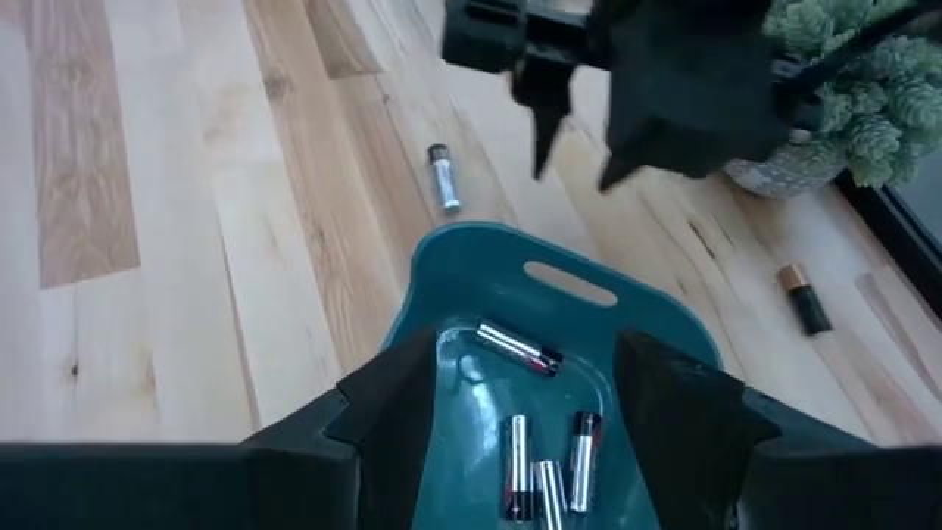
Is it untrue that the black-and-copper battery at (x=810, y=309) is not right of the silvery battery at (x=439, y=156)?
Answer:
yes
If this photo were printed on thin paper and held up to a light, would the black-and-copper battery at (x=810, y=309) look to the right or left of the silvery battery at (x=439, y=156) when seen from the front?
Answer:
right
